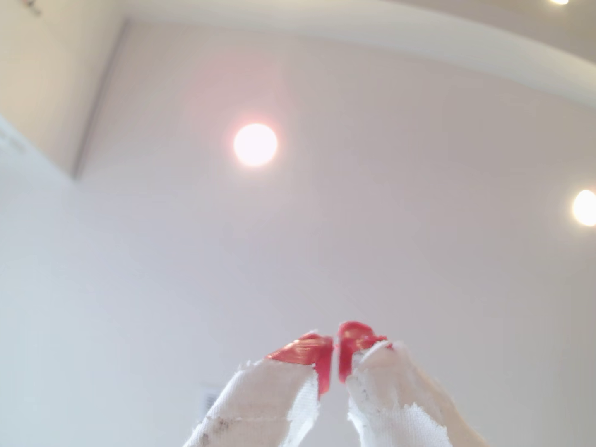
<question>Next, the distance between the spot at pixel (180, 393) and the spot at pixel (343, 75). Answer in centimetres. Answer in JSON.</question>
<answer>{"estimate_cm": 68.7}</answer>
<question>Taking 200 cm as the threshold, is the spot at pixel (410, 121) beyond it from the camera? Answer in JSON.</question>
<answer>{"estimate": false}</answer>
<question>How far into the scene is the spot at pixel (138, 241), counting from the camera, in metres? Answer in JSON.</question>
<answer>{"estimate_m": 0.913}</answer>
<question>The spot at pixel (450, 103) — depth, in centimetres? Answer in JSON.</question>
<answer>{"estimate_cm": 98.1}</answer>
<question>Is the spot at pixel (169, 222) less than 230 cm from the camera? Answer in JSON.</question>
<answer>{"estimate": true}</answer>
